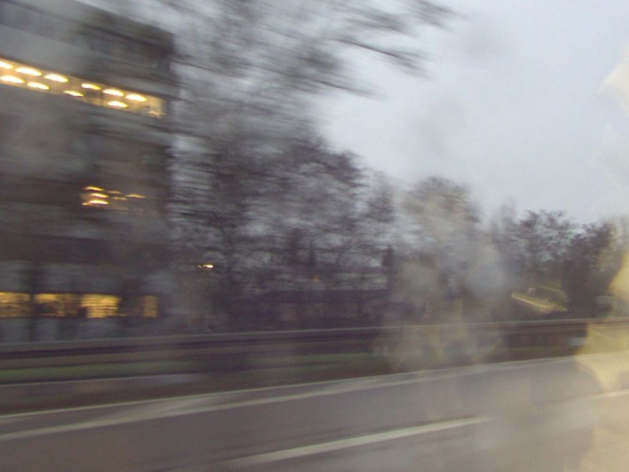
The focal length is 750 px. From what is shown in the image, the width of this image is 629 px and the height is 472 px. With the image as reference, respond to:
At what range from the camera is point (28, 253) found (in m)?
30.3

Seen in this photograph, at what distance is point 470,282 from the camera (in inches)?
1950

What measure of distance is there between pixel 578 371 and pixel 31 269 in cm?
2629

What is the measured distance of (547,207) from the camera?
5743 centimetres

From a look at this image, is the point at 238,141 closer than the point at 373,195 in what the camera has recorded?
Yes

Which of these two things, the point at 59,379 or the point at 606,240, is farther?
the point at 606,240

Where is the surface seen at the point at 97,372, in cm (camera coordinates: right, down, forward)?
(-700, 424, 2381)

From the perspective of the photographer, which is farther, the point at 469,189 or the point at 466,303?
the point at 466,303

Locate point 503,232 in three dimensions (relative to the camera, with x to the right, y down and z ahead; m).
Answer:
(14.24, -0.19, 56.26)

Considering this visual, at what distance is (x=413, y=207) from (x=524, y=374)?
31.2 metres

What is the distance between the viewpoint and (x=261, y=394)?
994 centimetres

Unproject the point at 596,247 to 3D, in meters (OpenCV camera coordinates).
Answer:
(24.34, 1.02, 64.57)

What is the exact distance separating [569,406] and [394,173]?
125 ft

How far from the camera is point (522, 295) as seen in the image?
53998 millimetres

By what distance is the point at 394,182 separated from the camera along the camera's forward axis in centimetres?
4677

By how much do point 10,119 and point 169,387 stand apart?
4.91 metres

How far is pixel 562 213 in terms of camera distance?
191 feet

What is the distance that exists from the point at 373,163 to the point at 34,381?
2656 centimetres

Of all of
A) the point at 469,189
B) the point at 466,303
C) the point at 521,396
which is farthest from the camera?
the point at 466,303

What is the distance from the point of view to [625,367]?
44.1ft

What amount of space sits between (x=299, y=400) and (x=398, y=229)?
37.8 meters

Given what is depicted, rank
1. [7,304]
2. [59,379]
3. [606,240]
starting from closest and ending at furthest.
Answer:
1. [59,379]
2. [7,304]
3. [606,240]

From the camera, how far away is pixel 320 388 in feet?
35.1
